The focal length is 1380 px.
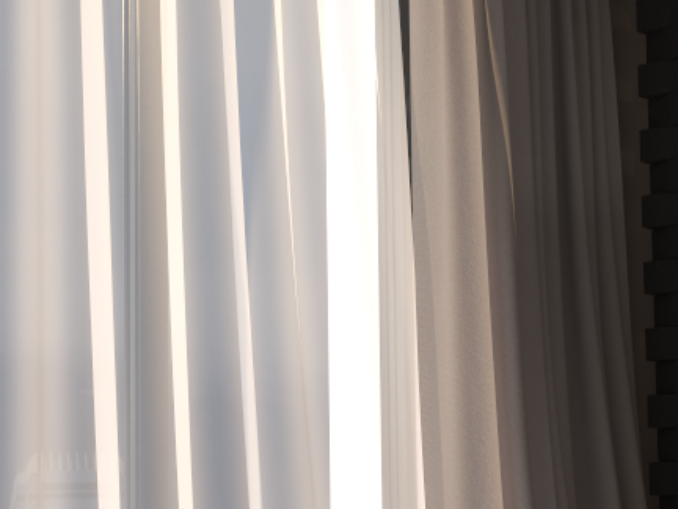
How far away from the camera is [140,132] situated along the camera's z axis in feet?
9.02

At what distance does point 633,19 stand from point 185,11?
1.80m

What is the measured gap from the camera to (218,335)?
9.42 ft

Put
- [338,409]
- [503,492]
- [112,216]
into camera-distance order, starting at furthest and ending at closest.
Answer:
[503,492] > [338,409] > [112,216]

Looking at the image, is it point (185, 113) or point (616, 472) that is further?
point (616, 472)

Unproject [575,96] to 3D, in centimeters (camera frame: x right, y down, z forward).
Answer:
(67, -46, 396)

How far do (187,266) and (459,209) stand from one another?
88 centimetres

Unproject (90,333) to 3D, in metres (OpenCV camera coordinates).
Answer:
(-0.43, 0.14, 2.59)

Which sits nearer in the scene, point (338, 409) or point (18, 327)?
point (18, 327)

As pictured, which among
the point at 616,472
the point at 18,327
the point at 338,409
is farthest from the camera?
the point at 616,472

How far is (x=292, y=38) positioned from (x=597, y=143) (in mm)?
1257

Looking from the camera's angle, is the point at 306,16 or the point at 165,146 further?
the point at 306,16

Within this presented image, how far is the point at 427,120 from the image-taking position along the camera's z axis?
3459 millimetres

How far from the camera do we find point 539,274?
3740 millimetres

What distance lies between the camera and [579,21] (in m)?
4.10

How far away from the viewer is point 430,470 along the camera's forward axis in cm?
336

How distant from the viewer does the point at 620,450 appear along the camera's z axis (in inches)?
155

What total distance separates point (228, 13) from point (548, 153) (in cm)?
125

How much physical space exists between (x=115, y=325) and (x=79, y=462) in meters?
0.29

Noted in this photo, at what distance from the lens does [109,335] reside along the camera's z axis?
8.55 ft

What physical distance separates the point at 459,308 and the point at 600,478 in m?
0.68

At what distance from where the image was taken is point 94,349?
2.59m

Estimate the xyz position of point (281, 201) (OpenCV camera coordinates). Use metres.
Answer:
(-0.11, -0.11, 3.04)
